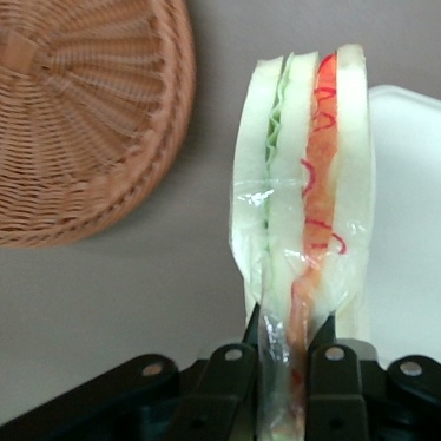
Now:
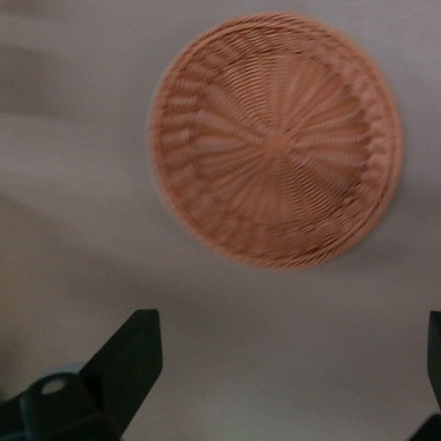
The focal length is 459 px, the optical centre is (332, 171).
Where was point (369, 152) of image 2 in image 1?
[158, 80]
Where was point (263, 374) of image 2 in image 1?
[18, 387]
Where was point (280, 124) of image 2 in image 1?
[24, 24]
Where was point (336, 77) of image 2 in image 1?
out of view
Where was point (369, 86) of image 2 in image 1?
out of view
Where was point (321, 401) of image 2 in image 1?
hidden
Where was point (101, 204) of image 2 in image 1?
out of view
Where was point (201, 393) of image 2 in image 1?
out of view
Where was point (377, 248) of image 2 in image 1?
[179, 222]
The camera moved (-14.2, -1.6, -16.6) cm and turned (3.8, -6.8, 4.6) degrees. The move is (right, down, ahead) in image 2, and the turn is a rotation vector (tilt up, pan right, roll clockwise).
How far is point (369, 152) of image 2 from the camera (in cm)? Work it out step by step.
In image 1: (158, 80)
Lens distortion: small
With the camera's turn undone = (158, 80) rotated by (-3.8, 6.8, -4.6) degrees = (214, 125)
Parallax in x = 214 - 369 = -155 px
Pixels from centre = 214 - 332 = -118 px
Depth = (focal length · move right - pixels from centre · move ahead) / parallax = (459 · (-14.2) - (-118) · (-16.6)) / (-155) = (-6517.8 - 1958.8) / (-155) = -8476.6 / (-155) = 54.7 cm
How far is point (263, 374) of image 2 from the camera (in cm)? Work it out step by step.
In image 1: (18, 387)
Lens distortion: small
With the camera's turn undone = (18, 387) rotated by (-3.8, 6.8, -4.6) degrees = (102, 431)
Parallax in x = 102 - 263 = -161 px
Pixels from centre = 102 - 332 = -230 px
Depth = (focal length · move right - pixels from centre · move ahead) / parallax = (459 · (-14.2) - (-230) · (-16.6)) / (-161) = (-6517.8 - 3818) / (-161) = -10335.8 / (-161) = 64.2 cm
